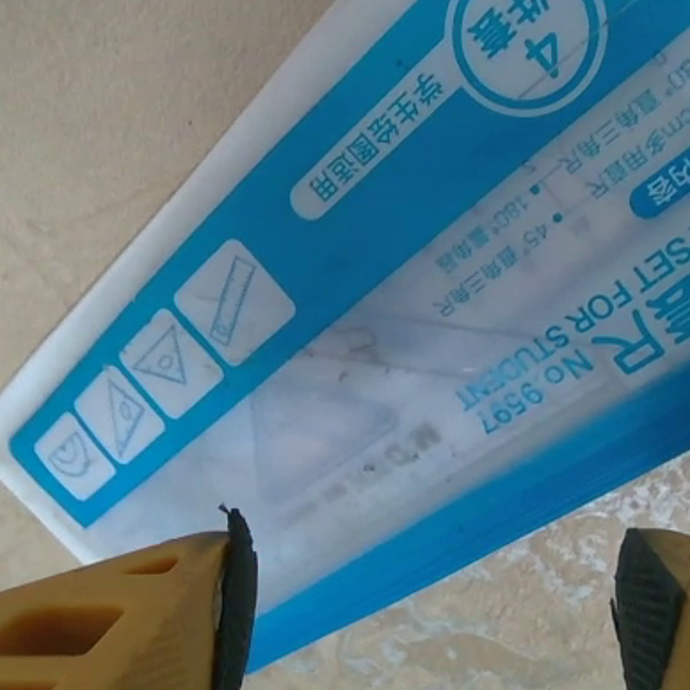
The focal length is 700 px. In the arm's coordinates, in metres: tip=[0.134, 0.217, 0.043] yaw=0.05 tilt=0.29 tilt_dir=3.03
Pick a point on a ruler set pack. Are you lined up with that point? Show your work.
Ruler set pack: pixel (454, 248)
Spot straight below the gripper: (483, 447)
Error right in the picture ≈ -0.005 m
Error up in the picture ≈ 0.035 m
Picture right, in the arm's axes = (cos(yaw), sin(yaw)) = (cos(0.05), sin(0.05)) = (0.999, 0.050)
Picture up, in the arm's axes = (-sin(yaw), cos(yaw)) = (-0.050, 0.999)
Move = error right × picture right + error up × picture up = -0.005 × (0.999, 0.050) + 0.035 × (-0.050, 0.999) = (-0.007, 0.035) m
Goal = tip + move = (0.134, 0.217) + (-0.007, 0.035) = (0.127, 0.252) m
Distance to move = √((-0.007)² + 0.035²) = 0.036 m
Lined up (within 0.02 m)? 0.036 ≥ 0.02, so no
